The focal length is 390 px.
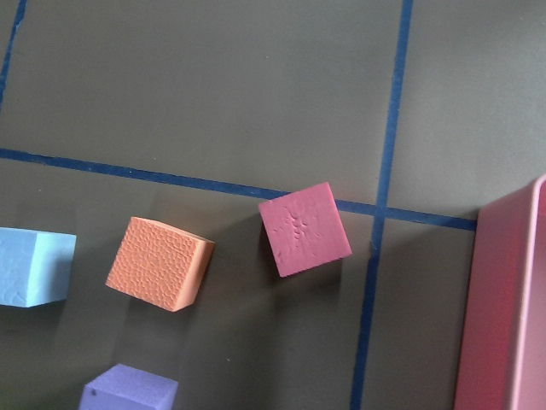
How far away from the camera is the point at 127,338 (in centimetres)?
37.2

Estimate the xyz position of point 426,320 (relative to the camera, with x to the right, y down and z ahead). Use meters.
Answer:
(0.137, 0.106, 0.356)

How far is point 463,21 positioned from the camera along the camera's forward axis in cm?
38.6

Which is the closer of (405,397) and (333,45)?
(405,397)

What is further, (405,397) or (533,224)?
(405,397)

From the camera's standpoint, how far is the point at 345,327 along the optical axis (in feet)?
1.18

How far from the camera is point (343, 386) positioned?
0.35m

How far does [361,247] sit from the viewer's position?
1.206ft

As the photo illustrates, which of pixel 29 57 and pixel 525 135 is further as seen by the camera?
pixel 29 57

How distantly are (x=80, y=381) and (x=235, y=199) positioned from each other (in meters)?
0.22

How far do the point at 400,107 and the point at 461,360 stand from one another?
0.24 metres

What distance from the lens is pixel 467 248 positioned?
0.36 m

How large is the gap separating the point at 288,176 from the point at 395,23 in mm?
186

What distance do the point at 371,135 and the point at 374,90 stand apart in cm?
4.4

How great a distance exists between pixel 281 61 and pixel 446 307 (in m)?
0.28

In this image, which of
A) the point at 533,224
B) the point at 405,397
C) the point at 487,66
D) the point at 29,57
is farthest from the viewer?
the point at 29,57

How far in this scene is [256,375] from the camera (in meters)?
0.36

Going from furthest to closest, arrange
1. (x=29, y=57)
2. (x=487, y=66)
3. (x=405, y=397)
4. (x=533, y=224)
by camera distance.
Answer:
(x=29, y=57), (x=487, y=66), (x=405, y=397), (x=533, y=224)

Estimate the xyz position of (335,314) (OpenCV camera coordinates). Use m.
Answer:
(0.056, 0.102, 0.362)

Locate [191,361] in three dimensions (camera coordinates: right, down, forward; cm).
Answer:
(-7.6, 14.6, 36.5)

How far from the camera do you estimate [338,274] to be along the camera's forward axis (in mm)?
366

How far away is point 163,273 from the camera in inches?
12.43

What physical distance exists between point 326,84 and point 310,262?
0.18m
